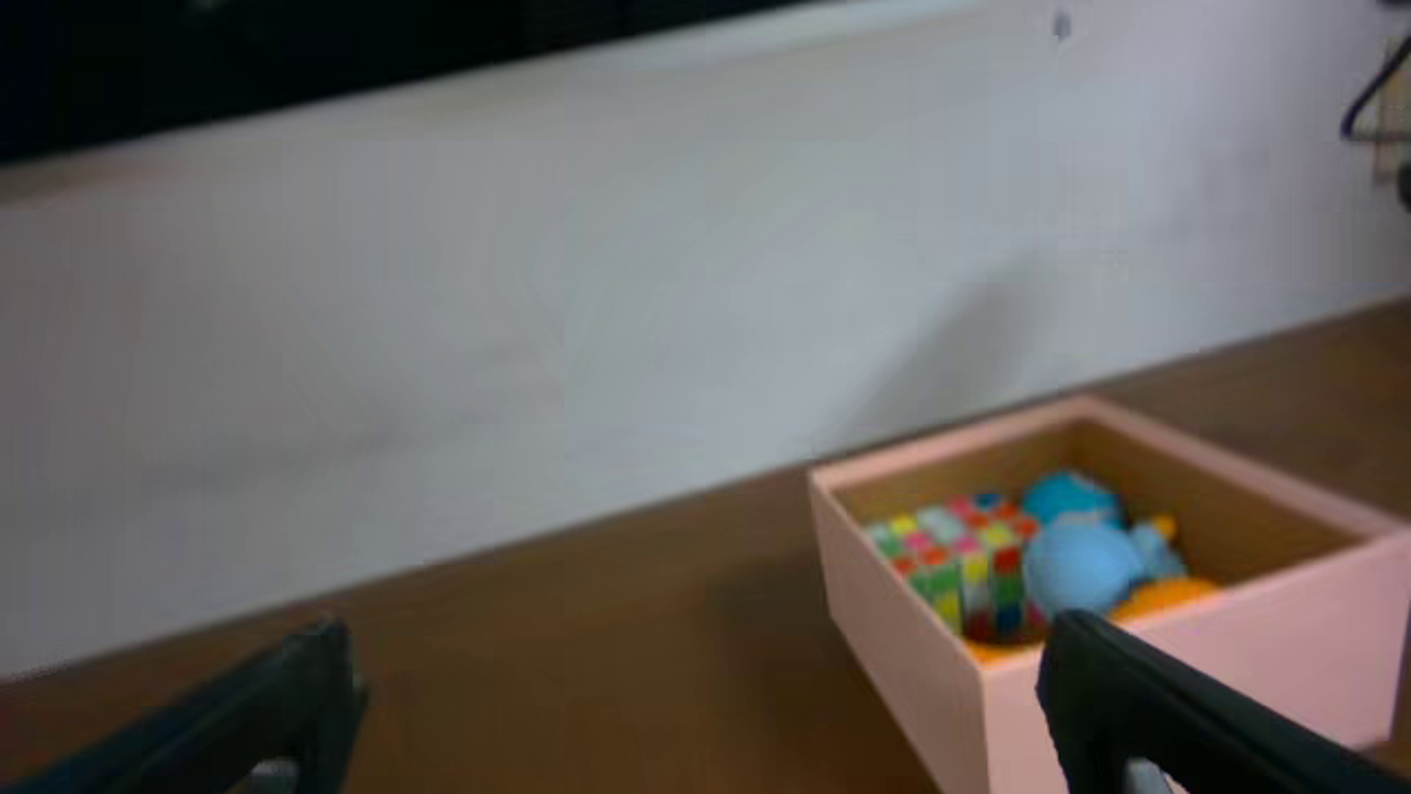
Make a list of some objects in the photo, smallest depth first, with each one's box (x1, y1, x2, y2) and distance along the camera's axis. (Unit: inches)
- pink box: [811, 397, 1411, 794], 10.7 in
- orange toy: [1109, 578, 1219, 622], 12.5 in
- blue plush toy: [1023, 516, 1186, 618], 13.5 in
- colorful checkered cube: [866, 494, 1038, 642], 15.2 in
- blue plush toy: [1023, 472, 1122, 532], 16.3 in

